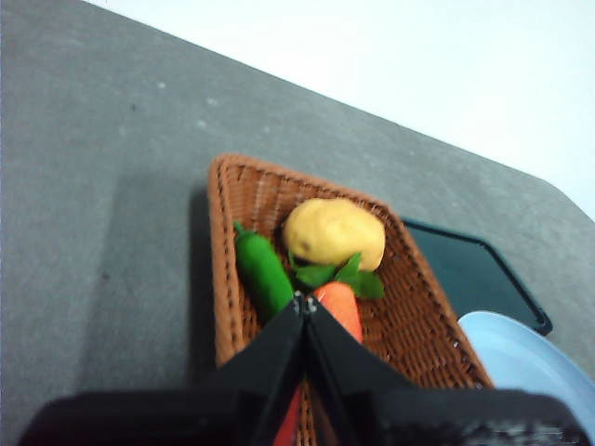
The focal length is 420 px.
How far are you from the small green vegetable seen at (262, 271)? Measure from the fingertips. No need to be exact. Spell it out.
seventeen centimetres

